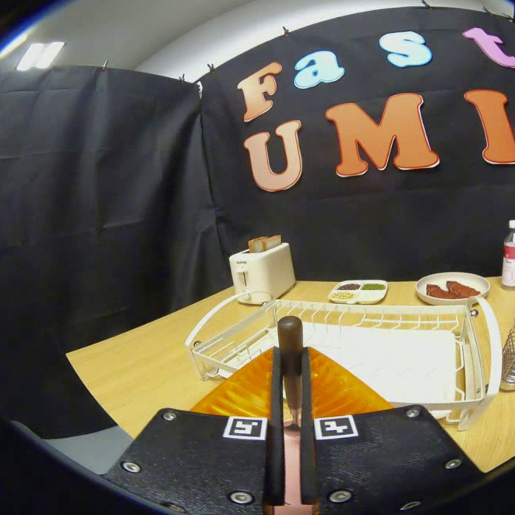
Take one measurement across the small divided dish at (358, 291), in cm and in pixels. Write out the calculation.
True size ~ 15.2 cm
Edges: (329, 292), (386, 292)
Apparent size = 386 - 329 = 57 px
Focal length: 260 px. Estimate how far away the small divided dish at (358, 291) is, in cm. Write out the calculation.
Depth = focal length * true size / apparent size = 260 * 15.2 / 57 = 69.3 cm
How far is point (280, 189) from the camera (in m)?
0.962
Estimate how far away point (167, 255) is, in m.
0.981
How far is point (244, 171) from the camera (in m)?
1.043
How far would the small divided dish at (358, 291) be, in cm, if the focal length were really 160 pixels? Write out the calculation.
Depth = focal length * true size / apparent size = 160 * 15.2 / 57 = 42.7 cm
